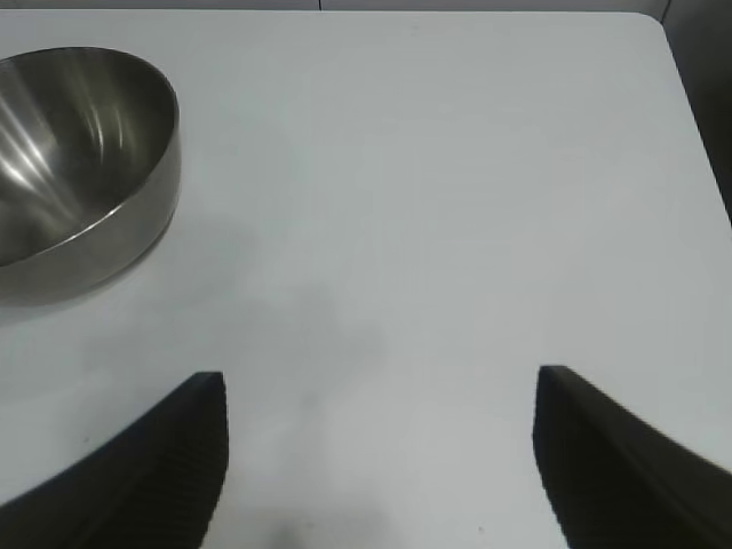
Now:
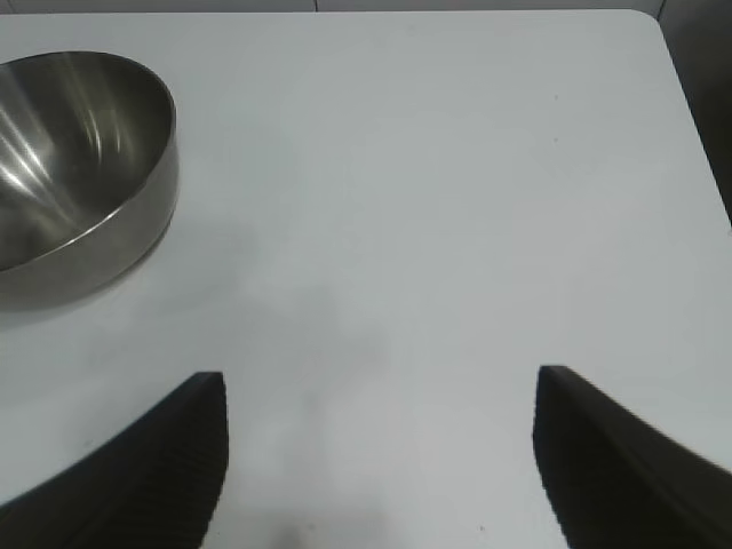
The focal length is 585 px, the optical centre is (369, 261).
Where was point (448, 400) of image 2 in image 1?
[449, 401]
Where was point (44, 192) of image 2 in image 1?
[45, 187]
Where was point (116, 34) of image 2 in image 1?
[119, 31]
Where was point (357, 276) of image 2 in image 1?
[358, 275]
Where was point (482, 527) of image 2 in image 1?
[481, 529]
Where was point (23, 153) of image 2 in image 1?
[25, 148]
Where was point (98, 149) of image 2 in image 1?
[101, 145]
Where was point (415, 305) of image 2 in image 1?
[416, 306]
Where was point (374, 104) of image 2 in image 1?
[377, 104]
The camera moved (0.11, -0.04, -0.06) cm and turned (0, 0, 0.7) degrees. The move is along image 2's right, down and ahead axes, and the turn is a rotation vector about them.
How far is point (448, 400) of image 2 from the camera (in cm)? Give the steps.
Match in image 1: (449, 401)
Lens distortion: small
Without the rotation = (449, 401) rotated by (0, 0, -0.7) degrees = (451, 400)
Shift in x = 451 − 448 = 3 px, too small to triangulate
Depth ≈ 31.8 cm
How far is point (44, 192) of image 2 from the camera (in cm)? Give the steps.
Match in image 1: (45, 187)
Lens distortion: small
Without the rotation = (45, 187) rotated by (0, 0, -0.7) degrees = (44, 191)
Shift in y = 191 − 192 = -1 px, too small to triangulate
Depth ≈ 41.3 cm
